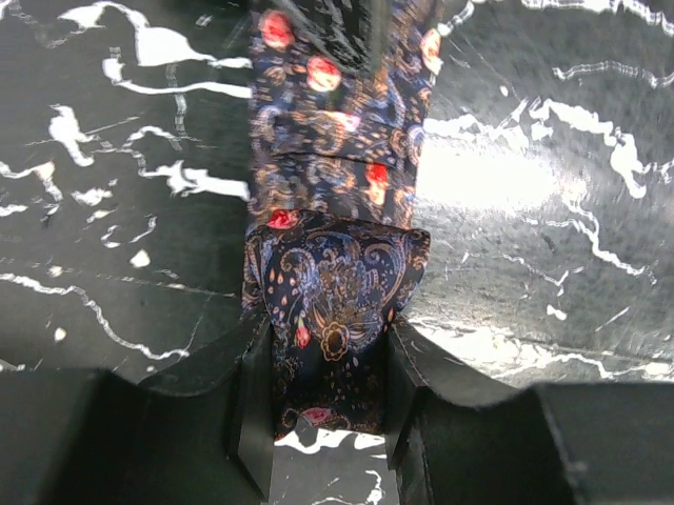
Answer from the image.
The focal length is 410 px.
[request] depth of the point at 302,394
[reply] Somewhere near 111 millimeters.
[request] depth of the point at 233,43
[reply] Somewhere near 148 millimeters.
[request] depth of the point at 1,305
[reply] Somewhere near 167 millimeters.
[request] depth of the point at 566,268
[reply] Somewhere near 159 millimeters.
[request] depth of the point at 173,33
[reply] Somewhere near 148 millimeters.
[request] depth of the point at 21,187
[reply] Somewhere near 159 millimeters.
